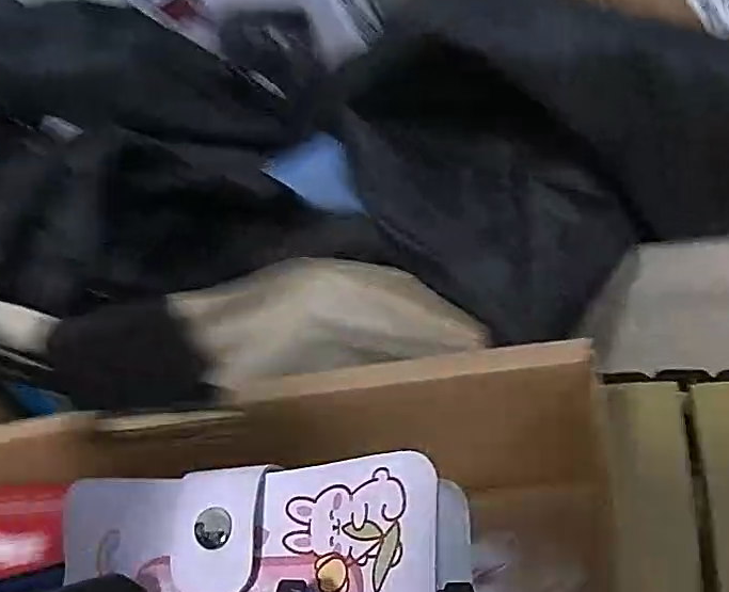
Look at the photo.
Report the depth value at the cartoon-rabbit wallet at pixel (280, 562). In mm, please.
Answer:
126mm
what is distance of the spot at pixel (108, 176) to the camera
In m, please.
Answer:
0.398m
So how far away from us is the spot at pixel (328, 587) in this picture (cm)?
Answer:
11.8cm
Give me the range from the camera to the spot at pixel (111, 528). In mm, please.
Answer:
144mm
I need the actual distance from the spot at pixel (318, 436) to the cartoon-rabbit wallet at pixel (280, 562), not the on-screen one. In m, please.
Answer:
0.092m
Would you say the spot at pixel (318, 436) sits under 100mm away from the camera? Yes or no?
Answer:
No
